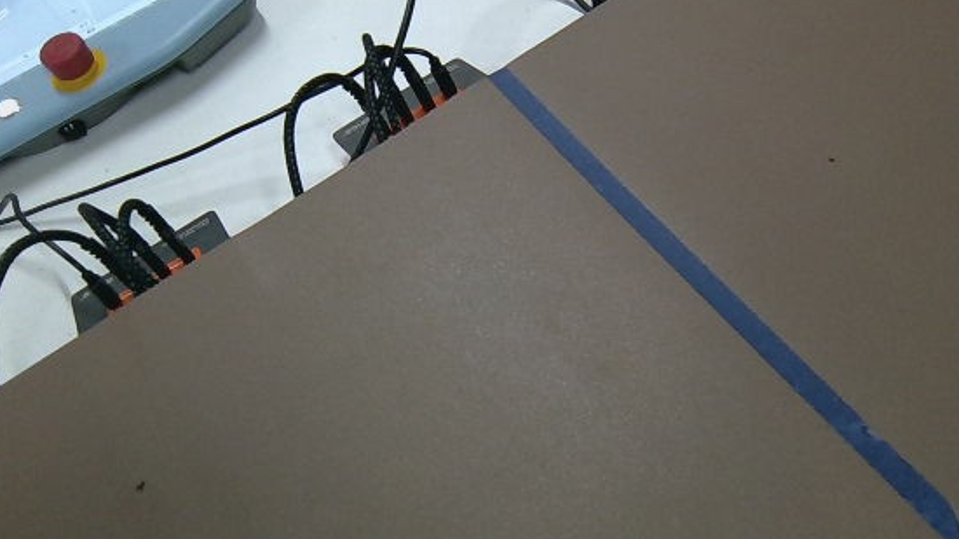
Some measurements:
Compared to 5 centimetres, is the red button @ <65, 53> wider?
no

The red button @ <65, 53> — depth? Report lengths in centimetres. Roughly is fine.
The camera is 51 centimetres from the red button @ <65, 53>.

